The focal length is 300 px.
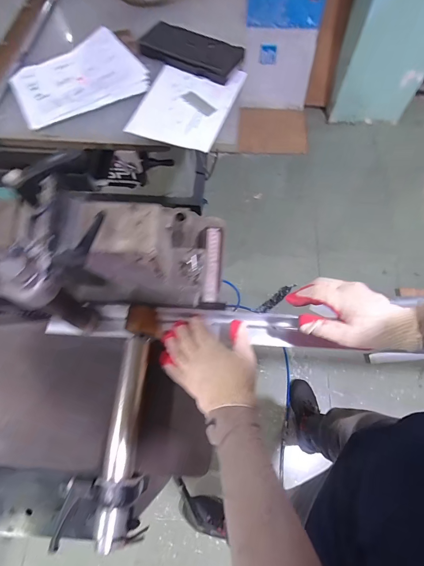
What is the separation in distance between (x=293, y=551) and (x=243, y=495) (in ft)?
0.211

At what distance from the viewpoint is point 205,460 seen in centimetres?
43.7

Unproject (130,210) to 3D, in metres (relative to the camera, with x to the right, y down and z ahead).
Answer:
(-0.115, -0.100, 0.431)

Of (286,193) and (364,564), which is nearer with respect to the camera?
(364,564)

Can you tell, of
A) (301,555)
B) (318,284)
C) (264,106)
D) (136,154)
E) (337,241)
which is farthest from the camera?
(264,106)

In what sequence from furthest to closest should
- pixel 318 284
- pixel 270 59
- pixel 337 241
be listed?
1. pixel 270 59
2. pixel 337 241
3. pixel 318 284

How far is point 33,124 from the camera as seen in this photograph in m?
0.746

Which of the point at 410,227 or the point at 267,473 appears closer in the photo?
the point at 267,473

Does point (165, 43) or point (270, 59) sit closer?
point (165, 43)

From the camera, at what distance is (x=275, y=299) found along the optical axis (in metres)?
1.578

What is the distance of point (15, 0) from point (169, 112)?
88.3 centimetres

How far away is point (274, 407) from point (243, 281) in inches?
28.09

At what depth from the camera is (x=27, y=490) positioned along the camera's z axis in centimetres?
52.3

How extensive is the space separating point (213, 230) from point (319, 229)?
4.802ft

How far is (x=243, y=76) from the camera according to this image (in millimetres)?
826

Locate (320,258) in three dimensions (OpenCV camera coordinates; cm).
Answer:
(60.8, -13.0, 169.7)

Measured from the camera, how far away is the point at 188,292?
1.637 feet

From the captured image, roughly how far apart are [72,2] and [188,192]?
0.870 metres

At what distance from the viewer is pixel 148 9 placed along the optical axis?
40.54 inches

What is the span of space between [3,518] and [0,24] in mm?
1537

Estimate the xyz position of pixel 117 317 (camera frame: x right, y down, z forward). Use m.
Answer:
(-0.165, 0.061, 0.528)

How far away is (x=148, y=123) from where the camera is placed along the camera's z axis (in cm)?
75.1

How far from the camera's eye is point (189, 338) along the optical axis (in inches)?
18.39
